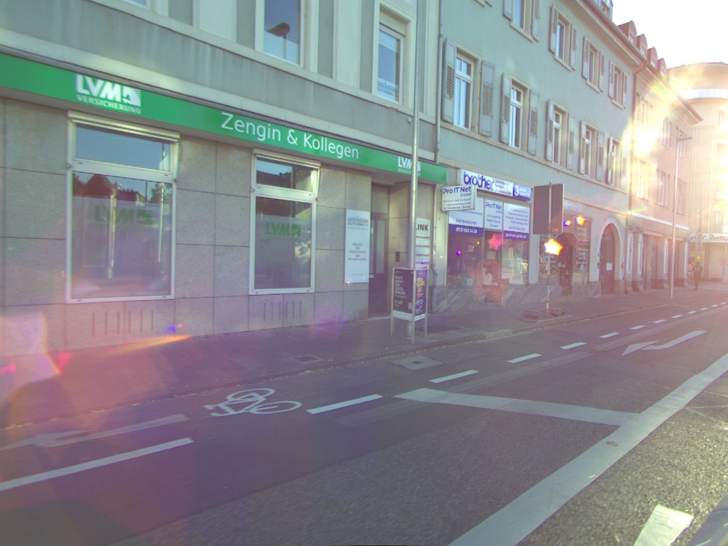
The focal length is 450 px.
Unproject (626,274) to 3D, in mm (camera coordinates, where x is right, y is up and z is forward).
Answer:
(12906, -71, 21747)

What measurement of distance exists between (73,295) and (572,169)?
1663 centimetres

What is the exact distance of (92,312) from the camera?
22.1 feet

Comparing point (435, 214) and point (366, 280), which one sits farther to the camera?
point (435, 214)

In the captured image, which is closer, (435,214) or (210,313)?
(210,313)

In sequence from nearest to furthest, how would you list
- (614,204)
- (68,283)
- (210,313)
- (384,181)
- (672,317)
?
(68,283) < (210,313) < (384,181) < (672,317) < (614,204)

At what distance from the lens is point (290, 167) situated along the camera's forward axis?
9.93m

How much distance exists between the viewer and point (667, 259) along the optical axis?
26.3m

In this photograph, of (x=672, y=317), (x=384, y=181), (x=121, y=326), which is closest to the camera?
(x=121, y=326)

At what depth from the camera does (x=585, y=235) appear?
19141 mm

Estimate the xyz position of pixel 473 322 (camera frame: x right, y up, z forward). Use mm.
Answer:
(2492, -1078, 10199)

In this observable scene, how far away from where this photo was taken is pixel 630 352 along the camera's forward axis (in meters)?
8.00

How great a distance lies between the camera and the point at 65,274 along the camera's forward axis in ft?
21.3

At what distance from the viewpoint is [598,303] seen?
15.5 metres

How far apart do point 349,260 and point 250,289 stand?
7.97 feet

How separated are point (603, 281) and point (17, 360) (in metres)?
21.2

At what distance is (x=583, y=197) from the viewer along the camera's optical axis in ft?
58.5

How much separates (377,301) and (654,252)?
21.0 metres

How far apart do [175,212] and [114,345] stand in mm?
2158

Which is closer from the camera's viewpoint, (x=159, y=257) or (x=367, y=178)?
(x=159, y=257)

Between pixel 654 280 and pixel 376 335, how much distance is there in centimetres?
2331

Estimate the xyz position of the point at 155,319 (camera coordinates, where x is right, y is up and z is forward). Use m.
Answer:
(-3.30, -0.71, 7.29)

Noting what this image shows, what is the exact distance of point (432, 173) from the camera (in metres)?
11.0
